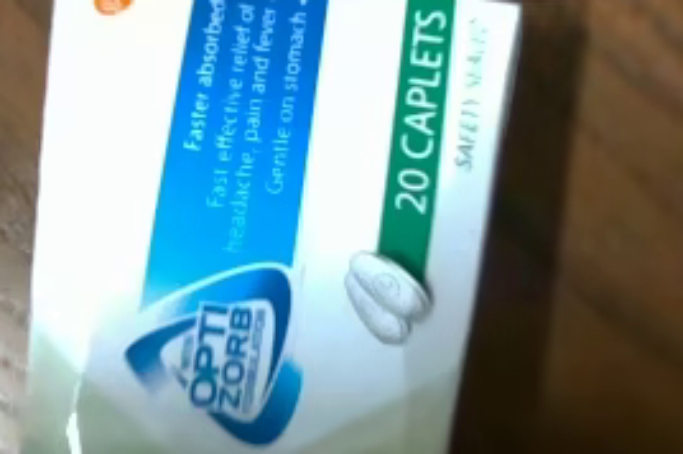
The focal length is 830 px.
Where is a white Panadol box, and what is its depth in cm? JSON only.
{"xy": [276, 100], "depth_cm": 8.5}
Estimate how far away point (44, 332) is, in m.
0.082
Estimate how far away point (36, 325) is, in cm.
8.3
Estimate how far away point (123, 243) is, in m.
0.082
